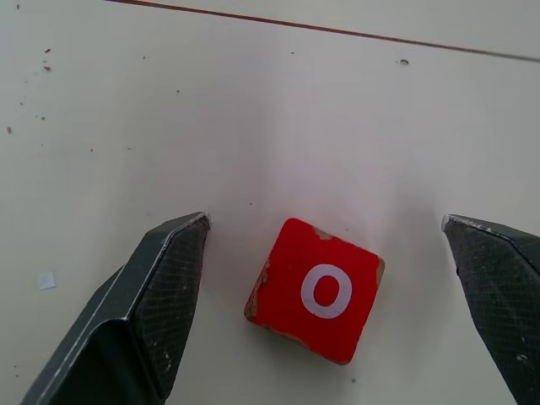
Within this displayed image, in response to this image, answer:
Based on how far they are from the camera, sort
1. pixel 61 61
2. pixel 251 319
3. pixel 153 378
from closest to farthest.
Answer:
1. pixel 153 378
2. pixel 251 319
3. pixel 61 61

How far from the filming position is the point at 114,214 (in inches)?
3.91

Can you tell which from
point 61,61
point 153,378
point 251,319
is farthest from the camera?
point 61,61

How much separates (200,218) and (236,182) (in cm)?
1.7

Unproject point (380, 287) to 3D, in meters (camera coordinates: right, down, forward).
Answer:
(0.035, 0.026, 0.100)

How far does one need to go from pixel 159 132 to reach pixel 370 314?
8.7cm

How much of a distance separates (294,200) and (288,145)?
1.9 centimetres

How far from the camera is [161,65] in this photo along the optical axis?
0.369 feet

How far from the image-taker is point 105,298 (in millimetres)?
61

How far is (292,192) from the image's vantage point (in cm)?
10.6

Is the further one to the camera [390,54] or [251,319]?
[390,54]

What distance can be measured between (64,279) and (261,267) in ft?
0.187

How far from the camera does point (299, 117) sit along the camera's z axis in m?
0.112

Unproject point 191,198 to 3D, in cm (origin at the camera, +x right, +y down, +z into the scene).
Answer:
(-2.3, -0.1, 10.2)

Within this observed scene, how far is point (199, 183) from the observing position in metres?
0.104

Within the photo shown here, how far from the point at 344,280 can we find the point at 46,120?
0.105 meters

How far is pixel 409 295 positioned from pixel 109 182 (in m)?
0.098

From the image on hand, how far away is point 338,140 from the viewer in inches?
4.38

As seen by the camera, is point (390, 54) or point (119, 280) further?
point (390, 54)

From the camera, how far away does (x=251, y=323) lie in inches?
3.70

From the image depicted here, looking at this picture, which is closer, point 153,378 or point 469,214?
point 153,378

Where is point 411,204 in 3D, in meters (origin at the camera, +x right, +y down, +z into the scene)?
(0.048, 0.001, 0.107)

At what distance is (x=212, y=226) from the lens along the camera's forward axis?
0.331 ft
